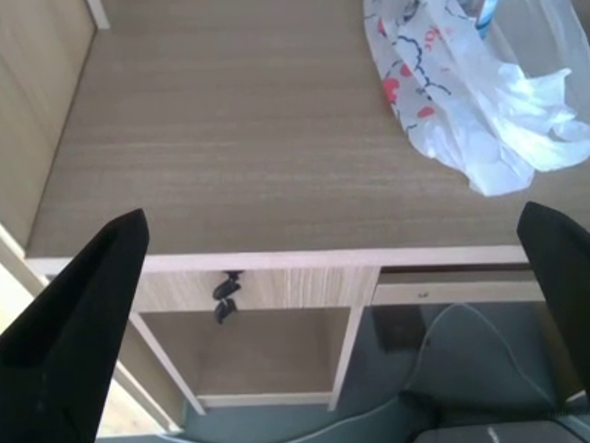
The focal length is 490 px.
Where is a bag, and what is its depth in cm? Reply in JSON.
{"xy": [497, 99], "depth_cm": 36.7}
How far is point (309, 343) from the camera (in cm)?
99.0
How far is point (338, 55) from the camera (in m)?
0.56
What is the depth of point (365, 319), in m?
1.13
